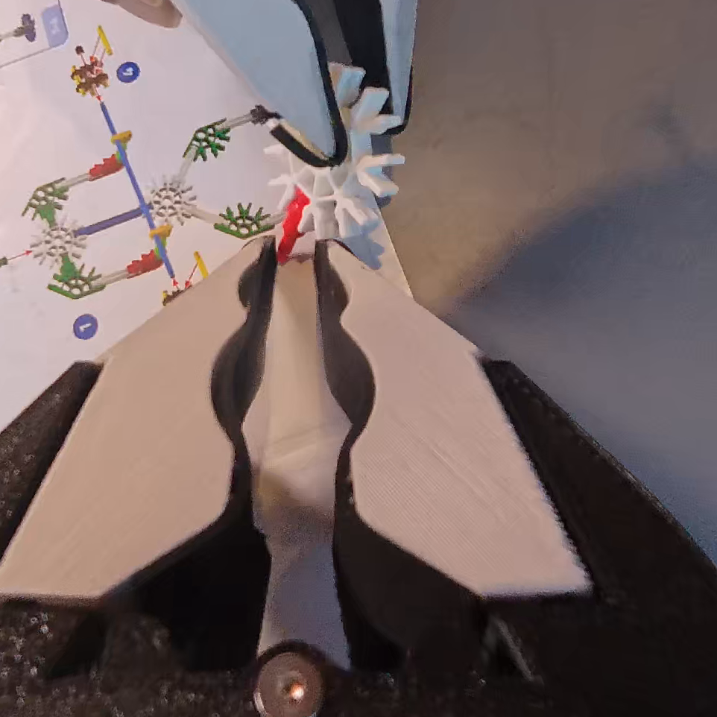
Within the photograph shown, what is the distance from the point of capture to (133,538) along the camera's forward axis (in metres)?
0.069

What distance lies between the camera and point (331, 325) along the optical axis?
128 mm

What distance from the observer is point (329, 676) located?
0.056 m

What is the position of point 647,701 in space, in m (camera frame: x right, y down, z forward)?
(0.026, 0.031, 0.061)

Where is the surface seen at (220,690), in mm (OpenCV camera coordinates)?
(-13, 29, 54)

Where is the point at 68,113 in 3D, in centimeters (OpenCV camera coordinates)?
(-8.4, -7.0, 16.0)

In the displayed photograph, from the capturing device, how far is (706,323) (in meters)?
0.151

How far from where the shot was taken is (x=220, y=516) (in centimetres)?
7.2

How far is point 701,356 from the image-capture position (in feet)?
0.491

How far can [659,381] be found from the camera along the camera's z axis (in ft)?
0.489

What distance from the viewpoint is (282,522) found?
0.476 ft

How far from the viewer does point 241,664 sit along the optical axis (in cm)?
14.0
